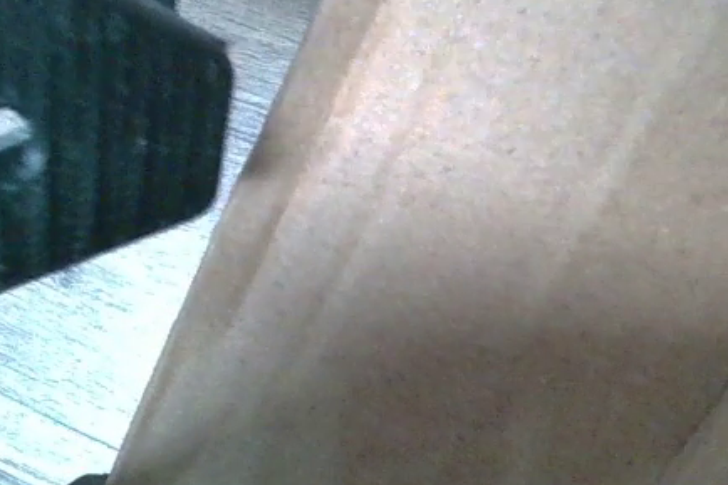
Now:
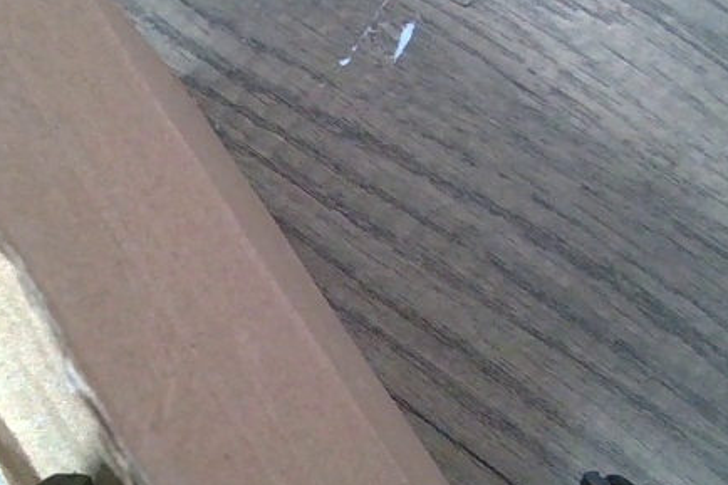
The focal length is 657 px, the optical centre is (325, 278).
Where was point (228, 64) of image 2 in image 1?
out of view
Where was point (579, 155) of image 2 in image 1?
out of view
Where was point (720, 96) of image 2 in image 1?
out of view
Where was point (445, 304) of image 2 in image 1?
out of view
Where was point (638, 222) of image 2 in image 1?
out of view
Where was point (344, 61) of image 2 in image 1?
out of view
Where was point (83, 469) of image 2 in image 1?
moved
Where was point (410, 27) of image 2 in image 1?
out of view
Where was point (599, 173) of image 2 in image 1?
out of view
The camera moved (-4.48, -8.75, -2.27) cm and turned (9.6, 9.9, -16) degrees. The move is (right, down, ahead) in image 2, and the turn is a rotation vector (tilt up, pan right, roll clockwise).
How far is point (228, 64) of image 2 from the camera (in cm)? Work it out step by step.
In image 1: out of view, so can't triangulate
Depth by eye ≈ 19.1 cm
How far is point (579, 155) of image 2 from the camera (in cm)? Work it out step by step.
In image 1: out of view, so can't triangulate
Depth by eye ≈ 17.8 cm
